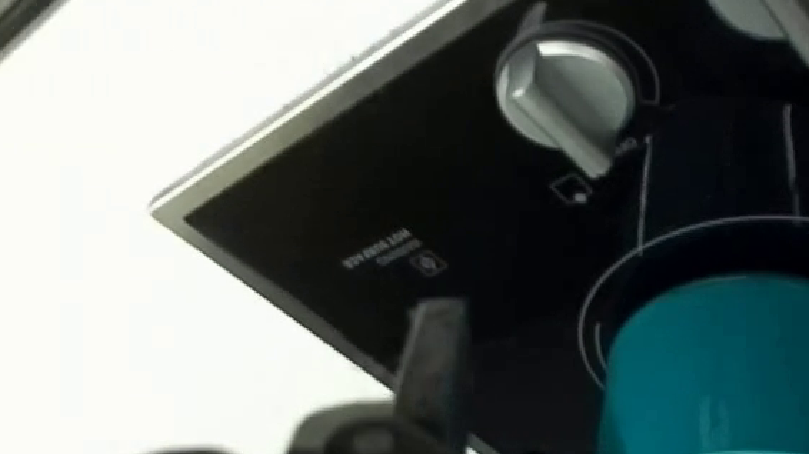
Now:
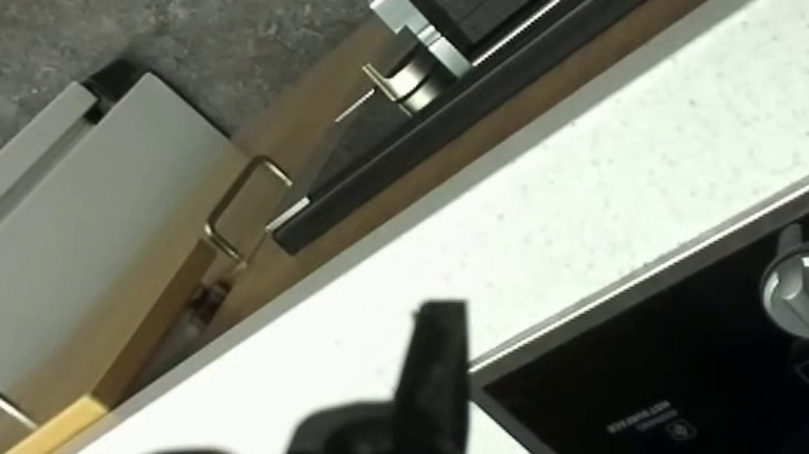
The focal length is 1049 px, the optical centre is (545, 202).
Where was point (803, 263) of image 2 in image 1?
[540, 51]
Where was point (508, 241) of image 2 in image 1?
[177, 30]
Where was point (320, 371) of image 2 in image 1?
out of view
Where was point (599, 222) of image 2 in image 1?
[285, 1]
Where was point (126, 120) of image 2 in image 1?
out of view
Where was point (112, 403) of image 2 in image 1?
out of view
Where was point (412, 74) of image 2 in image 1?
out of view
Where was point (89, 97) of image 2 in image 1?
out of view
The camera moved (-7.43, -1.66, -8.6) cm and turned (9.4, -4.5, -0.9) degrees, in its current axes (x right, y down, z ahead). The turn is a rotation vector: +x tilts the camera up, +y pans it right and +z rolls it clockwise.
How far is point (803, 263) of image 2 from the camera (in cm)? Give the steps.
Match in image 1: (540, 51)
Lens distortion: small
With the camera's turn undone = (540, 51) rotated by (-9.4, 4.5, 0.9) degrees = (623, 225)
Parallax in x = 623 - 803 = -180 px
Pixels from centre = 623 - 545 = 78 px
Depth = (focal length × move right - pixels from centre × move ahead) / parallax = (1049 × (-7.43) - 78 × (-8.6)) / (-180) = (-7794.07 - (-670.8)) / (-180) = -7123.27 / (-180) = 39.6 cm
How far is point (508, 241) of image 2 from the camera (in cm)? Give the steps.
Match in image 1: (177, 30)
Lens distortion: small
With the camera's turn undone = (177, 30) rotated by (-9.4, 4.5, 0.9) degrees = (273, 201)
Parallax in x = 273 - 508 = -235 px
Pixels from centre = 273 - 545 = -272 px
Depth = (focal length × move right - pixels from centre × move ahead) / parallax = (1049 × (-7.43) - (-272) × (-8.6)) / (-235) = (-7794.07 - 2339.2) / (-235) = -10133.27 / (-235) = 43.1 cm
